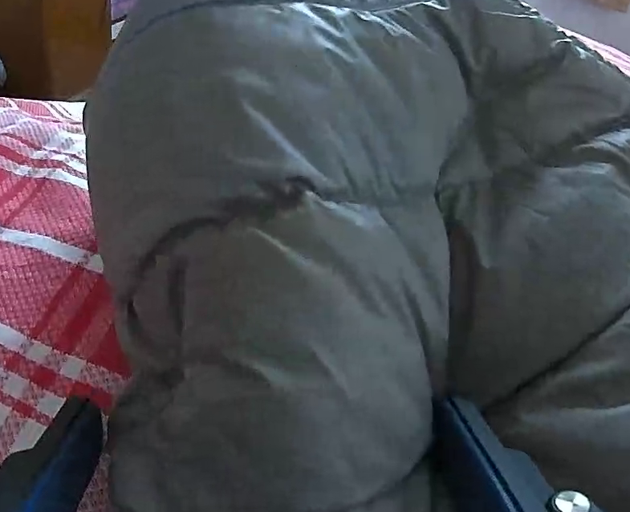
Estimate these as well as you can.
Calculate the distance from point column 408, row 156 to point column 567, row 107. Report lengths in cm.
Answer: 6.0
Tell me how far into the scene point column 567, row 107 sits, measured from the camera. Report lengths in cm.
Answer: 13.7
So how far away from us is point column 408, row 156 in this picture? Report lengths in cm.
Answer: 12.6
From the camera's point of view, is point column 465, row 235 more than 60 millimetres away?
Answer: yes
